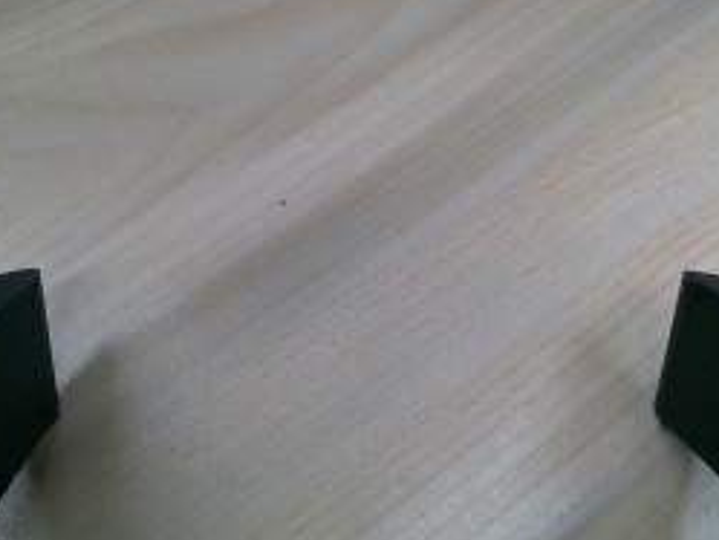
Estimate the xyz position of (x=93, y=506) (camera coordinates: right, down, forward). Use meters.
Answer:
(-0.059, 0.053, 0.135)

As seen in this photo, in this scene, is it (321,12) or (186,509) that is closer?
(186,509)

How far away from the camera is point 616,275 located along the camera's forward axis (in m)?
0.172

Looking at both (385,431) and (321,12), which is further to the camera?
(321,12)

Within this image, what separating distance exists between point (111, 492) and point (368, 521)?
5.8 centimetres

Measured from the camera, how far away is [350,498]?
0.141 meters

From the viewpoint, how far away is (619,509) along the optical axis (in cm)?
14.5

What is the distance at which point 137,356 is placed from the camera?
15.1cm

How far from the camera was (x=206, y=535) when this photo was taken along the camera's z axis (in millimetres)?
135

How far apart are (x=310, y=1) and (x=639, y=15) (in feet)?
0.363

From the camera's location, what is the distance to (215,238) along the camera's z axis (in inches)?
6.60

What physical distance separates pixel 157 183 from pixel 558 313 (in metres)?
0.114

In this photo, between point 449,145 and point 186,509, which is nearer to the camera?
point 186,509

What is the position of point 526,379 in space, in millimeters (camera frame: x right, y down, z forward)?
(40, 27, 157)

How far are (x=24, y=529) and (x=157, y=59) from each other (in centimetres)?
14.1

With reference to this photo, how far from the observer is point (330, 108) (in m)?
0.191

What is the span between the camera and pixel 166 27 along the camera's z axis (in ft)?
0.659

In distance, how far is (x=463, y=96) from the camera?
0.197 metres

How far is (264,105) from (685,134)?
126 millimetres

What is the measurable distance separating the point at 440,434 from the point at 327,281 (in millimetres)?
47

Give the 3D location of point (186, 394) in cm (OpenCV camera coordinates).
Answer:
(-4.2, 3.0, 14.8)
